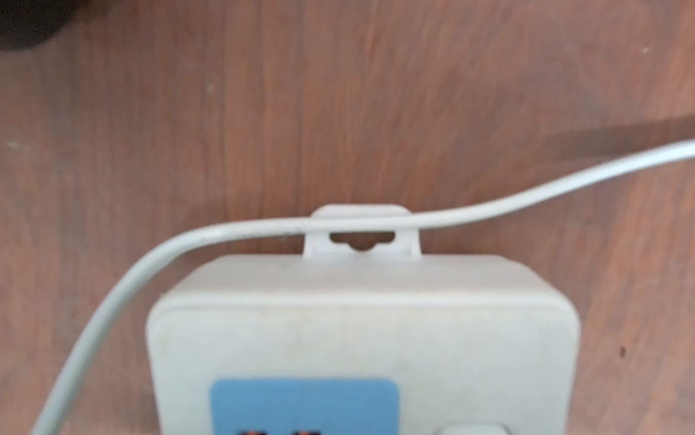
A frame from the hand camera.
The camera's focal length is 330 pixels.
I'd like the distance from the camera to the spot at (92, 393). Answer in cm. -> 9.7
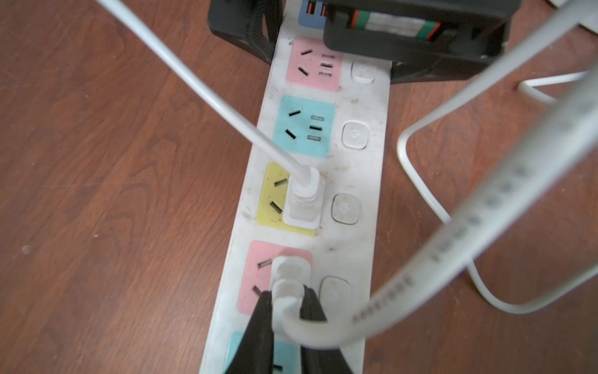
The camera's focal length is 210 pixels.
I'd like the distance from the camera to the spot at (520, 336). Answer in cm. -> 13.0
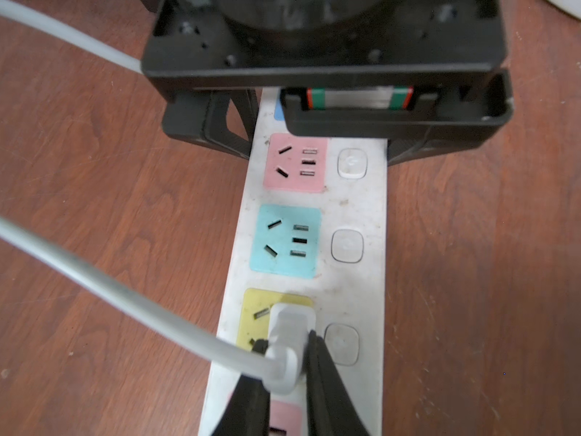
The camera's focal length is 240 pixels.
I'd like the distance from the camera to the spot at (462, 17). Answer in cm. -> 6.3
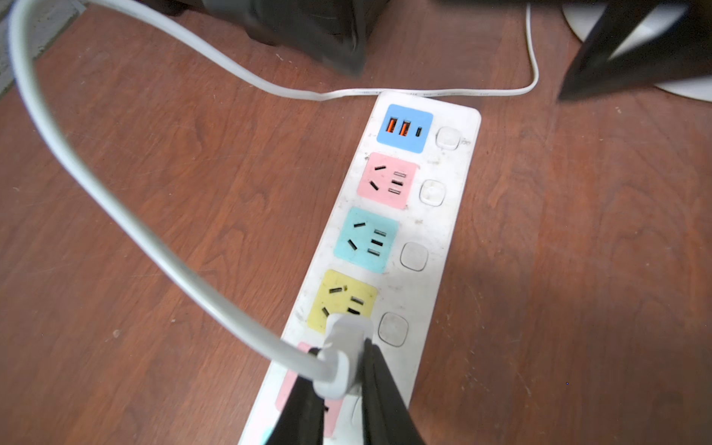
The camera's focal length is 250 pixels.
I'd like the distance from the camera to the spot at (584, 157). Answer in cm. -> 19.7
